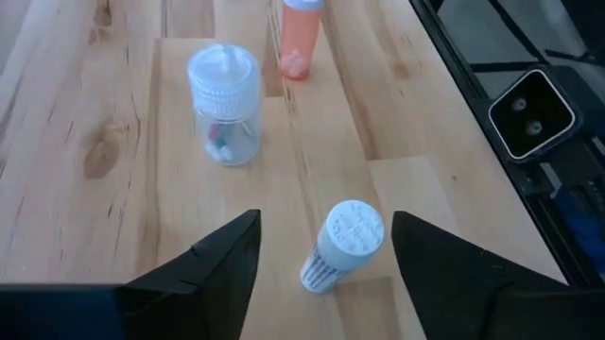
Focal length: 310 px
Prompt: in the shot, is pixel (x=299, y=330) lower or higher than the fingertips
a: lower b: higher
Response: a

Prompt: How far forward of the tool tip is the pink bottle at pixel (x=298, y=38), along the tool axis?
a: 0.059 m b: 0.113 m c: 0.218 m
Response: b

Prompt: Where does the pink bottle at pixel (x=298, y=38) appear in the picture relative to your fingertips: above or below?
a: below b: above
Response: b

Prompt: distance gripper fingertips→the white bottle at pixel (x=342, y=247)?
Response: 0.020 m.

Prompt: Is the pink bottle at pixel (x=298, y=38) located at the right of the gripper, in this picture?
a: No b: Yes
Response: a

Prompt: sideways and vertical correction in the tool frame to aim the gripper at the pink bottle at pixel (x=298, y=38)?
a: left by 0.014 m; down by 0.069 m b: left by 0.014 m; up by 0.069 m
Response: b

